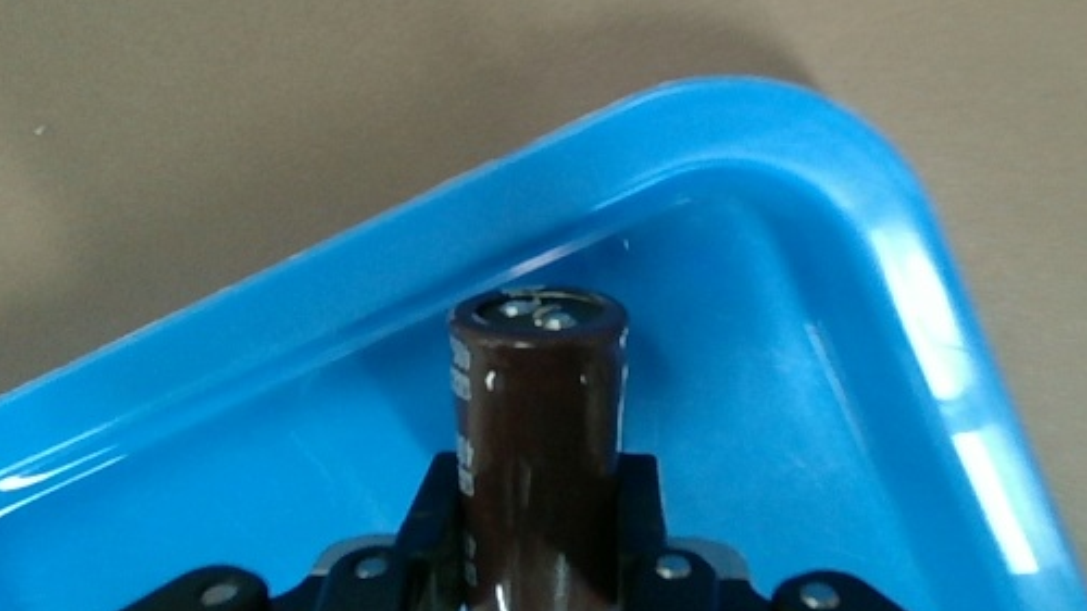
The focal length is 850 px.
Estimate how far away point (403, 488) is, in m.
0.179
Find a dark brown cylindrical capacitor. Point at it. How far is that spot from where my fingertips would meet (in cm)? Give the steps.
Where the fingertips would meet: at (543, 532), depth ≈ 16.4 cm
Dark brown cylindrical capacitor: at (538, 351), depth ≈ 13.2 cm
Ahead = object depth − fingertip depth = 13.2 − 16.4 = -3.2 cm
Right of the fingertips ≈ 0.1 cm
Down from the fingertips ≈ -4.1 cm
Total distance = √(ahead² + right² + down²) = √((-3.2)² + 0.1² + (-4.1)²) = 5.2 cm
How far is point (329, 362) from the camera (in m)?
0.173
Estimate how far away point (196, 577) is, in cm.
11.1
